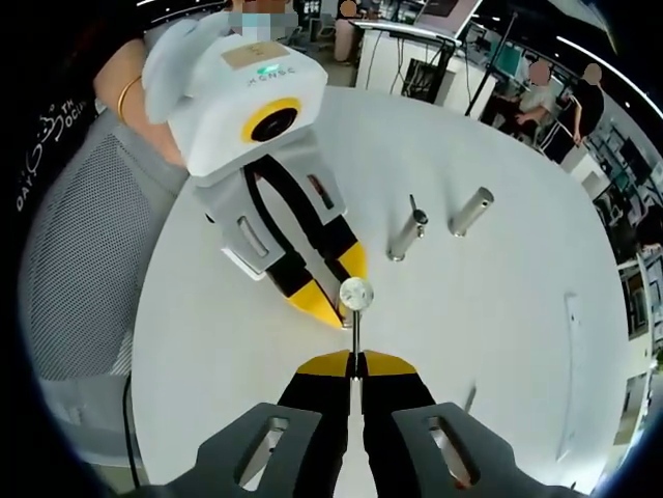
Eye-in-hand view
Prompt: How far into the scene is pixel 464,93, counting from the camera?
Options: 2844 millimetres | 1326 millimetres | 288 millimetres | 618 millimetres
Response: 1326 millimetres

Prompt: I'd like to know the distance between pixel 514,202 and pixel 377,361.
Options: 674 millimetres | 350 millimetres | 1299 millimetres | 182 millimetres
Response: 350 millimetres

Prompt: For this image, is pixel 163,312 less than 300 millimetres away from the camera?
Options: No | Yes
Response: Yes

Prompt: How far does the camera sit from pixel 514,202?
Options: 279 millimetres | 489 millimetres
Response: 279 millimetres

